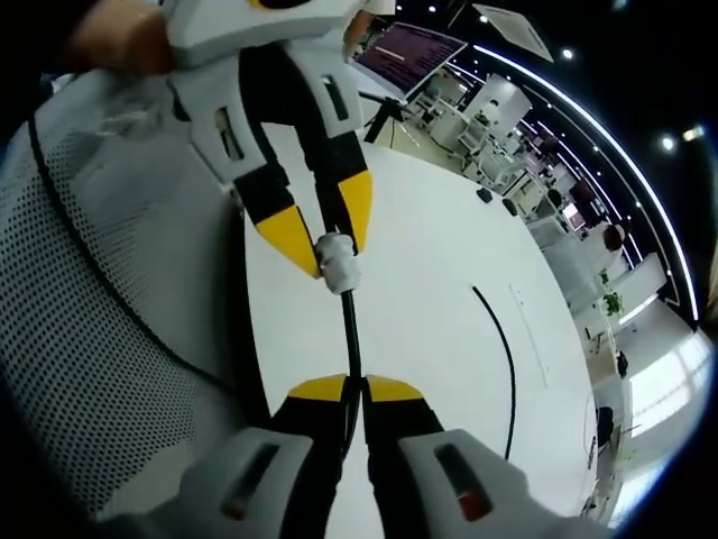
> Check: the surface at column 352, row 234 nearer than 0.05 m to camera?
No
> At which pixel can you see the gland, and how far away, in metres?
column 337, row 264, 0.114 m
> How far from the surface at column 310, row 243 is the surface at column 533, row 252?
1.027 m
